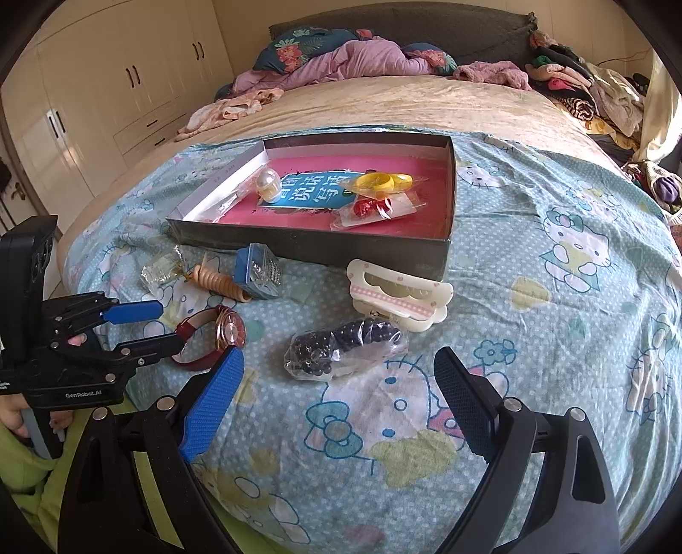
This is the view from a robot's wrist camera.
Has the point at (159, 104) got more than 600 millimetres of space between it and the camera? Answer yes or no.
yes
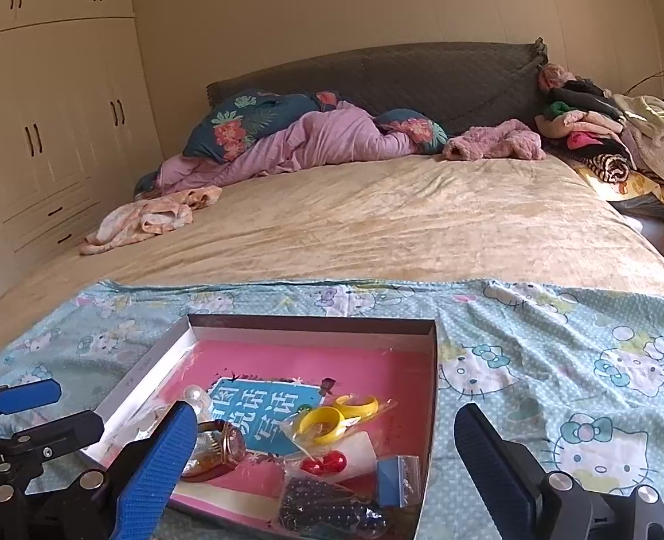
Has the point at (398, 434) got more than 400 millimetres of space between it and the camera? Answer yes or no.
no
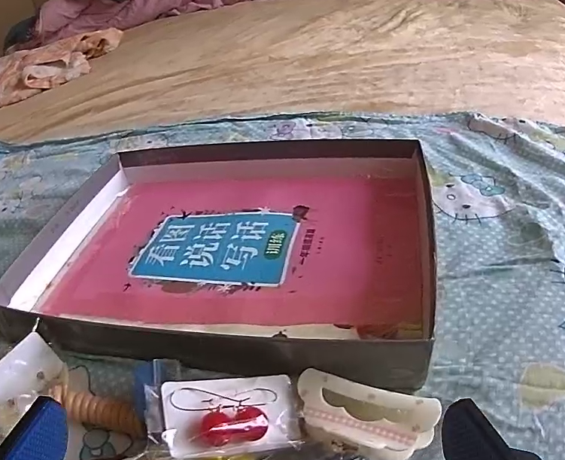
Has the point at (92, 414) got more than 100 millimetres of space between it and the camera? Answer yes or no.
yes
